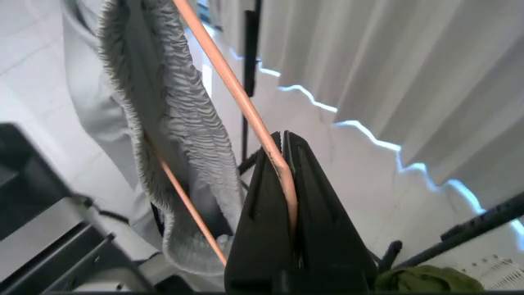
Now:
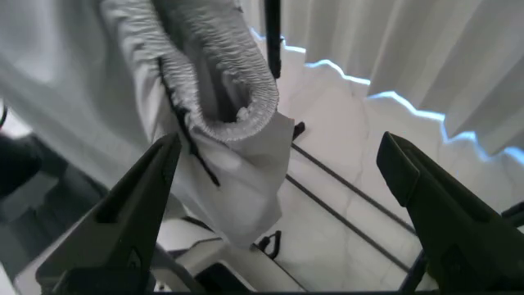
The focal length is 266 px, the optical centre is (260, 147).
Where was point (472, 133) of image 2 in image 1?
[423, 165]
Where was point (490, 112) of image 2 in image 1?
[437, 147]
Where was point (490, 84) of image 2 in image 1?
[437, 122]
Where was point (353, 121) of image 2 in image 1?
[319, 145]
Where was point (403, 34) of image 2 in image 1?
[367, 70]
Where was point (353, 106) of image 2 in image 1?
[320, 131]
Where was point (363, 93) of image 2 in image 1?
[330, 120]
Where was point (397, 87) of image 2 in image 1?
[360, 117]
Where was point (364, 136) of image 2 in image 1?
[328, 160]
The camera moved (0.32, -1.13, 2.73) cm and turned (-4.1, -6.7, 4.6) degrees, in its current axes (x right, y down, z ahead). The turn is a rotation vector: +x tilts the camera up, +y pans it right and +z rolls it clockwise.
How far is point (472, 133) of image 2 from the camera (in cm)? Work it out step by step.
In image 1: (423, 165)
Lens distortion: small
Corrected for the turn = (423, 165) rotated by (4.1, 6.7, -4.6) degrees = (469, 131)
Parallax in x = 469 - 472 = -3 px, too small to triangulate
Estimated depth: about 118.2 cm
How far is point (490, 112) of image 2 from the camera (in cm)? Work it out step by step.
In image 1: (437, 147)
Lens distortion: small
Corrected for the turn = (437, 147) rotated by (4.1, 6.7, -4.6) degrees = (485, 110)
Parallax in x = 485 - 490 = -5 px, too small to triangulate
Estimated depth: about 105.7 cm
